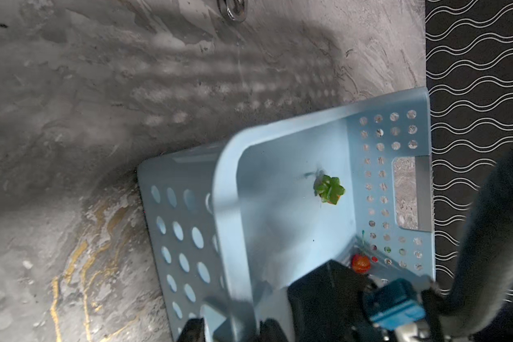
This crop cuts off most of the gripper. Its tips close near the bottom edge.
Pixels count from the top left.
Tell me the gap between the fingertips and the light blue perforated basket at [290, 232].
0.163 meters
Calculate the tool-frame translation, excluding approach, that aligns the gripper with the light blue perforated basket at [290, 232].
0.050 meters right; 0.061 meters down
